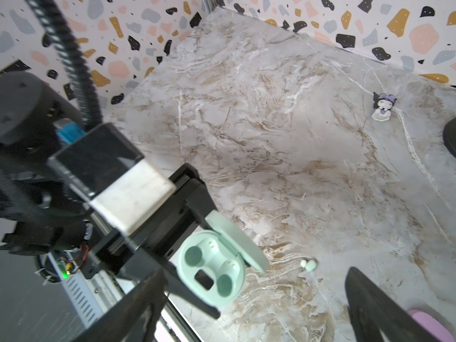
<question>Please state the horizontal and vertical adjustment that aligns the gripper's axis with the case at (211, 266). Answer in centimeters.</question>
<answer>The gripper should go 3.4 centimeters to the left and 4.5 centimeters down.</answer>
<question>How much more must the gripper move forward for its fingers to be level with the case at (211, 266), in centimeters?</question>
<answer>4.2 centimeters along the approach axis.</answer>
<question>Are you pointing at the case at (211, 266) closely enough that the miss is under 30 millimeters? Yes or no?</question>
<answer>No.</answer>
